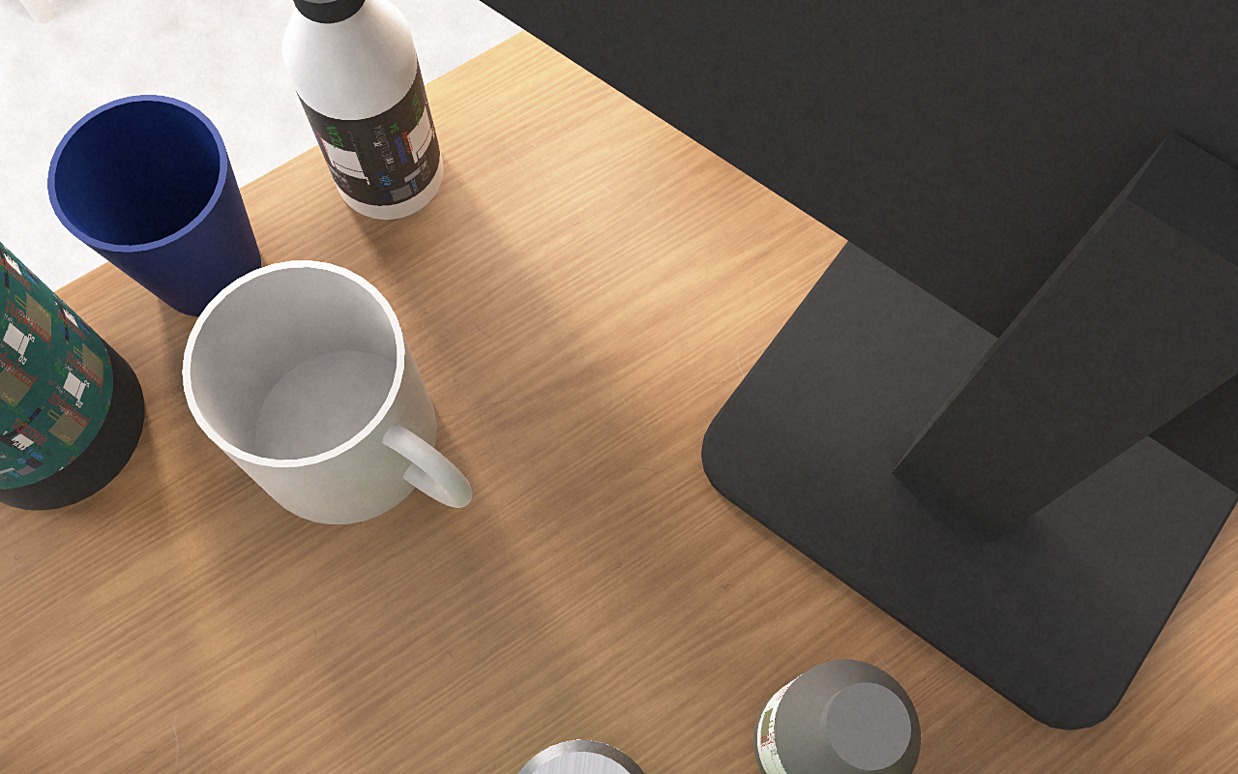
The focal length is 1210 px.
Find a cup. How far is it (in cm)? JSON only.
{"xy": [152, 195], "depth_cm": 58.2}
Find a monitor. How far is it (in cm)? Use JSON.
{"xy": [981, 223], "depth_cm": 41.1}
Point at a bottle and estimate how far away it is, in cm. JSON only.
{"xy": [839, 724], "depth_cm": 42.9}
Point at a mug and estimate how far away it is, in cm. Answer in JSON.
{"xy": [314, 392], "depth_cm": 58.5}
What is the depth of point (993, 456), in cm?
48.5
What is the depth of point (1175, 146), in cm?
31.9
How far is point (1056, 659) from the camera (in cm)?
54.1
